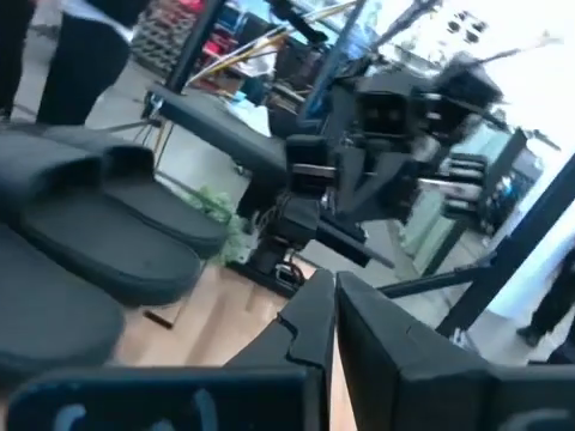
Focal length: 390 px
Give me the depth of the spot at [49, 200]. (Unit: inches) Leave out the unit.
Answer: 15.7
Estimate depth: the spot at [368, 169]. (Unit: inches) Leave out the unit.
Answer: 13.3
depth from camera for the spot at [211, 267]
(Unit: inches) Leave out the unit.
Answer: 26.6
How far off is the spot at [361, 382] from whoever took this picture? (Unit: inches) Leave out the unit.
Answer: 3.0
